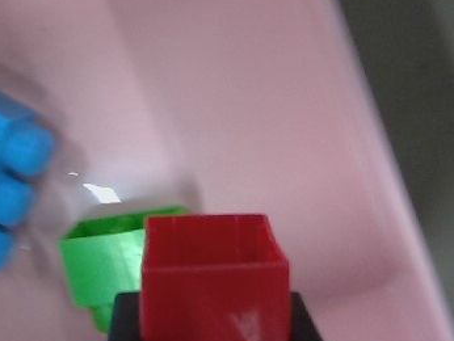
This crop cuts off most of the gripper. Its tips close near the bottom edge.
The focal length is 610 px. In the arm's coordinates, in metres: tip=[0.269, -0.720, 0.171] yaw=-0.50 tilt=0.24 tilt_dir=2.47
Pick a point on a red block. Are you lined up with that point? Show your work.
Red block: at (214, 298)
Where the gripper would land: (207, 328)
Error right in the picture: about 0.007 m
Error up in the picture: about 0.021 m
Picture right, in the arm's axes = (cos(yaw), sin(yaw)) = (cos(-0.50), sin(-0.50)) = (0.878, -0.479)
Picture up, in the arm's axes = (-sin(yaw), cos(yaw)) = (0.479, 0.878)
Move = error right * picture right + error up * picture up = 0.007 * (0.878, -0.479) + 0.021 * (0.479, 0.878) = (0.016, 0.015) m
Goal = tip + move = (0.269, -0.720) + (0.016, 0.015) = (0.285, -0.705) m
Distance to move = sqrt(0.016^2 + 0.015^2) = 0.022 m
Lined up (within 0.02 m)? 0.022 >= 0.02, so no
